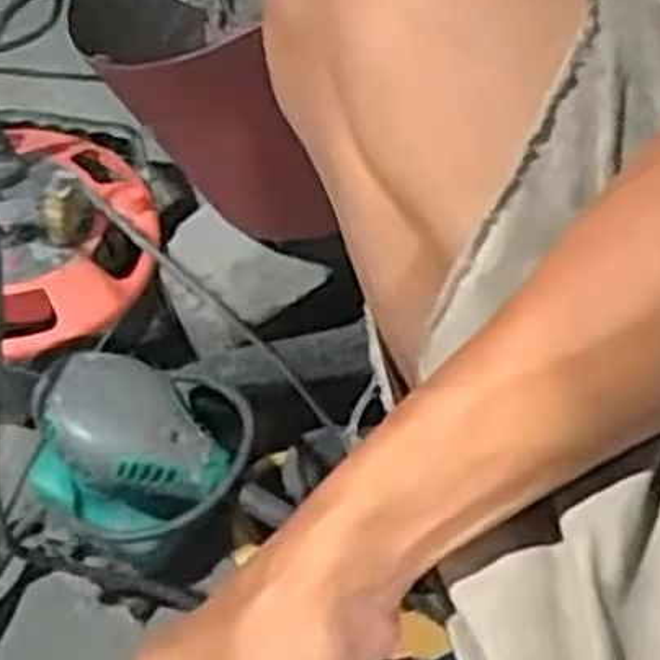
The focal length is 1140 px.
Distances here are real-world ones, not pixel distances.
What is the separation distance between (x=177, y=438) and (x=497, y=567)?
10.15 inches

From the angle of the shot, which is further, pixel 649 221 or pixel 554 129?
pixel 554 129

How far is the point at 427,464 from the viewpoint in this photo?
37.5 cm

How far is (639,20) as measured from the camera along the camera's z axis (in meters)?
0.410

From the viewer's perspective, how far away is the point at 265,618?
1.232ft

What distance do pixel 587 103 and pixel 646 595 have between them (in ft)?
0.545

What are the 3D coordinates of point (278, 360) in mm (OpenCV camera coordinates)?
(-32, 18, 695)

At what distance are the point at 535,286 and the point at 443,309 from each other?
0.167 ft

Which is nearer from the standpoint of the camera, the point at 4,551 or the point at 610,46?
the point at 610,46

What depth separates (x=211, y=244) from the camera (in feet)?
2.512

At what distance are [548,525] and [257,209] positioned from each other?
0.335m

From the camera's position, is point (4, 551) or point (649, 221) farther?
point (4, 551)

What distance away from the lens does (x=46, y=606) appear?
69.1 cm

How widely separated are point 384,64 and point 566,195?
0.263 feet

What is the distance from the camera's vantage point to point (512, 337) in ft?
1.244

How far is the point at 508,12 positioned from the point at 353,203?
9.4 cm

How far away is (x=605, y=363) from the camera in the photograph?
1.197 ft

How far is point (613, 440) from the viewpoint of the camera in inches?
15.01

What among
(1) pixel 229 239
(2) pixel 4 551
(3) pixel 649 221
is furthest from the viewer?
(1) pixel 229 239

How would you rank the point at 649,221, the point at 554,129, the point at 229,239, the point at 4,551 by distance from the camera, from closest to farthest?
the point at 649,221 → the point at 554,129 → the point at 4,551 → the point at 229,239

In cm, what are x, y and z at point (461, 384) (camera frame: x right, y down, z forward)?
(4.2, 1.8, 38.0)

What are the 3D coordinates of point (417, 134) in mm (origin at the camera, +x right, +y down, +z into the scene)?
(32, -73, 426)

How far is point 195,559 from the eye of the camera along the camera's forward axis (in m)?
0.682
